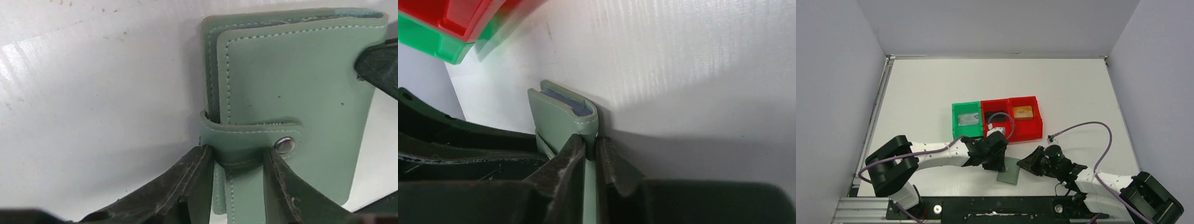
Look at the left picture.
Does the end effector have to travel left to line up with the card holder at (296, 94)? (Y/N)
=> N
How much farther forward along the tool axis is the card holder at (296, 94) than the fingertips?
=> Close to 13 millimeters.
